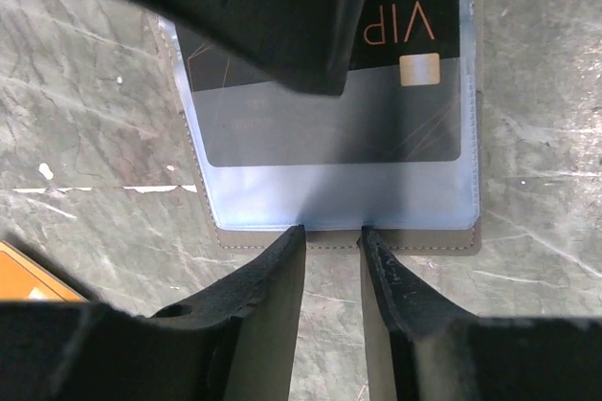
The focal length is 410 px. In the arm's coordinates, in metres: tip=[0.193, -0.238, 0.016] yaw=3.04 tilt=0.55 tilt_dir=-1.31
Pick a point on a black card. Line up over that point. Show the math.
Black card: at (390, 122)
Going straight down, the gripper lands at: (332, 236)
Error right in the picture ≈ 0.020 m
Error up in the picture ≈ 0.043 m
Picture right, in the arm's axes = (cos(yaw), sin(yaw)) = (cos(3.04), sin(3.04)) = (-0.995, 0.101)
Picture up, in the arm's axes = (-sin(yaw), cos(yaw)) = (-0.101, -0.995)
Move = error right * picture right + error up * picture up = 0.020 * (-0.995, 0.101) + 0.043 * (-0.101, -0.995) = (-0.024, -0.041) m
New position = tip + move = (0.193, -0.238) + (-0.024, -0.041) = (0.169, -0.279) m
Length of the move = sqrt((-0.024)^2 + (-0.041)^2) = 0.048 m
Already lined up (within 0.02 m)? 0.048 >= 0.02, so no
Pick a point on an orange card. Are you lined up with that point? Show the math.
Orange card: at (16, 280)
Going straight down, the gripper lands at: (332, 236)
Error right in the picture ≈ -0.156 m
Error up in the picture ≈ -0.043 m
Picture right, in the arm's axes = (cos(yaw), sin(yaw)) = (cos(3.04), sin(3.04)) = (-0.995, 0.101)
Picture up, in the arm's axes = (-sin(yaw), cos(yaw)) = (-0.101, -0.995)
Move = error right * picture right + error up * picture up = -0.156 * (-0.995, 0.101) + (-0.043) * (-0.101, -0.995) = (0.160, 0.027) m
New position = tip + move = (0.193, -0.238) + (0.160, 0.027) = (0.353, -0.211) m
Length of the move = sqrt(0.160^2 + 0.027^2) = 0.162 m
Lined up (within 0.02 m)? 0.162 >= 0.02, so no
